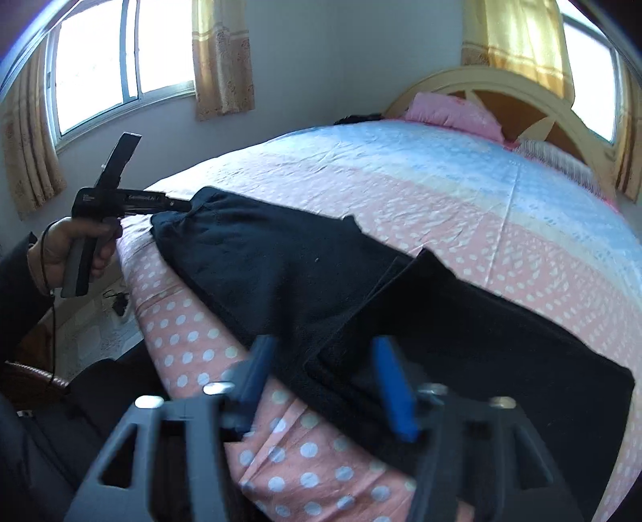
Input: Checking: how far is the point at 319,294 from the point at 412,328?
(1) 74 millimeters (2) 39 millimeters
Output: (1) 74 millimeters
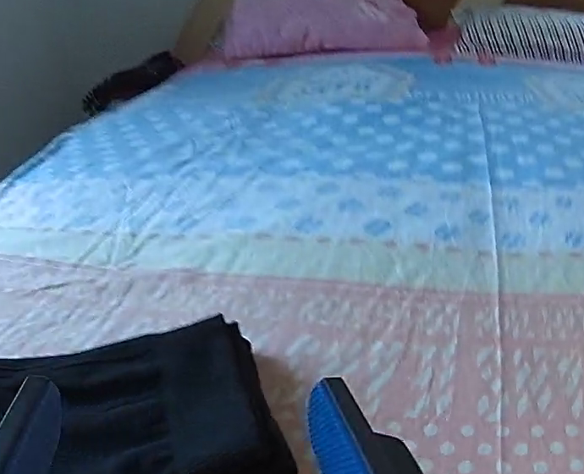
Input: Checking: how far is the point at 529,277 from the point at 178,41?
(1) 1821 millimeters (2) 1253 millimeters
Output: (1) 1821 millimeters
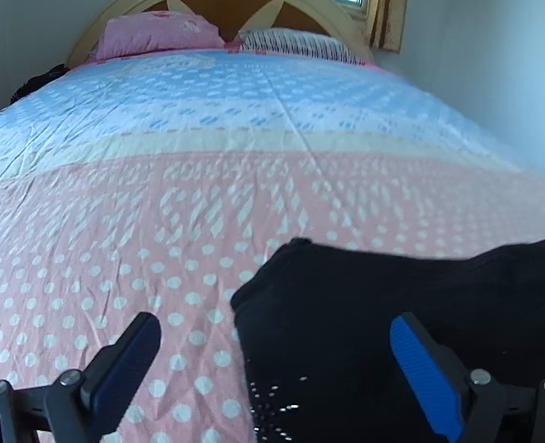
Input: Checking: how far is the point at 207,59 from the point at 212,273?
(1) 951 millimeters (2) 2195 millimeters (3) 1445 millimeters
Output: (1) 951 millimeters
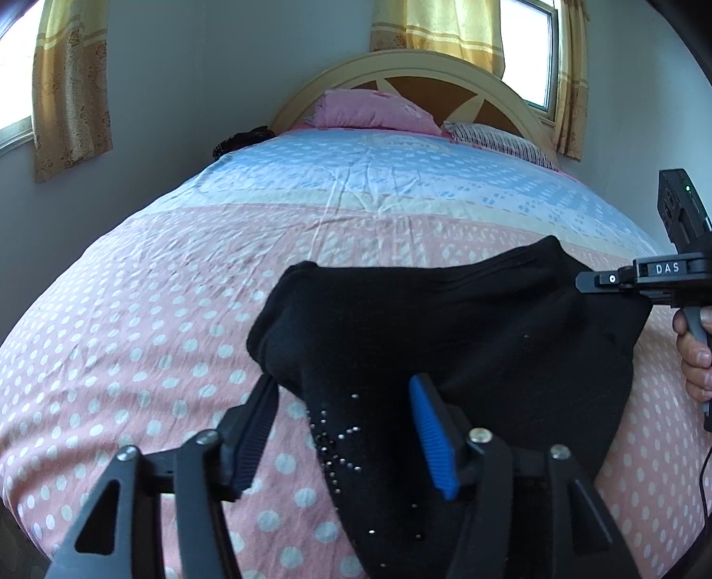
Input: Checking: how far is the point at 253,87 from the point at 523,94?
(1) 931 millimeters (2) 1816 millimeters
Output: (2) 1816 millimeters
